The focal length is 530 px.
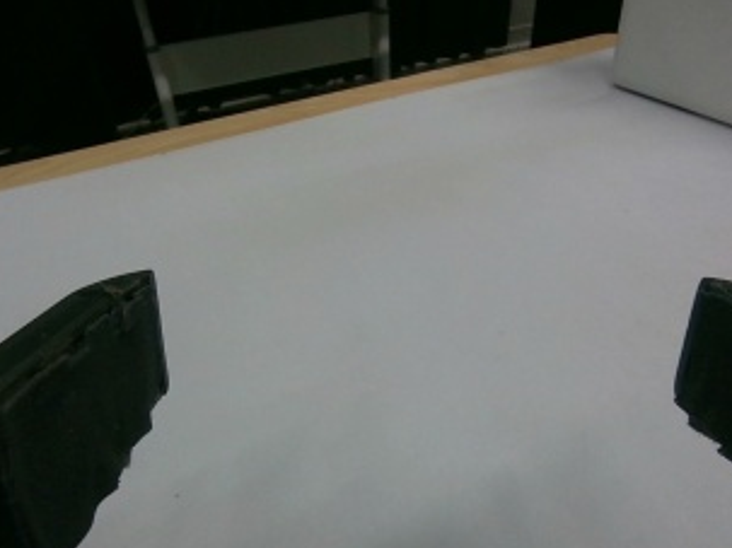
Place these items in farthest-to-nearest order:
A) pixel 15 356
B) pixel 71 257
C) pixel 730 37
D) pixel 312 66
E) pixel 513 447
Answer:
pixel 312 66
pixel 730 37
pixel 71 257
pixel 513 447
pixel 15 356

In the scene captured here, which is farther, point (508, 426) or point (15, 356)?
point (508, 426)

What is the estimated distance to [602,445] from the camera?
0.598 feet

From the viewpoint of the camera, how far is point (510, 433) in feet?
0.617

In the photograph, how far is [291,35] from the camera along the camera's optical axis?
1.696 m

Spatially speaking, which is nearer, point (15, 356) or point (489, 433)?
point (15, 356)

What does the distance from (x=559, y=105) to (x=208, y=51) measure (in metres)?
1.439

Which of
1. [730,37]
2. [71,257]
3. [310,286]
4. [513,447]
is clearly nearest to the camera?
[513,447]

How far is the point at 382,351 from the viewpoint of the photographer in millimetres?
223

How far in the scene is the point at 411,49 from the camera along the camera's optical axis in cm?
238.6

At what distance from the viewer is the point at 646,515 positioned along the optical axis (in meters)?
0.162

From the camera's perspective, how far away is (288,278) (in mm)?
264

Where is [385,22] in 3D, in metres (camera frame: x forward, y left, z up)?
(1.765, -0.065, 0.847)

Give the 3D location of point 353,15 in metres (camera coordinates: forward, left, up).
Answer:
(1.757, 0.040, 0.867)

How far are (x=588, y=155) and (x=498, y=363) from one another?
21.0 cm

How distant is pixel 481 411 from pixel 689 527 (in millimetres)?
72

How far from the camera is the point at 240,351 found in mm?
226

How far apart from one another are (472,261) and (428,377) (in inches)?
3.20

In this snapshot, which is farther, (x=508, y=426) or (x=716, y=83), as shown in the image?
(x=716, y=83)

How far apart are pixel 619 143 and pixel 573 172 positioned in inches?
2.43

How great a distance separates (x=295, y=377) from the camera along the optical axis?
0.212m

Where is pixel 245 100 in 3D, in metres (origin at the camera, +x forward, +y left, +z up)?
(2.059, 0.473, 0.681)

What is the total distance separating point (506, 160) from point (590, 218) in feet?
0.269
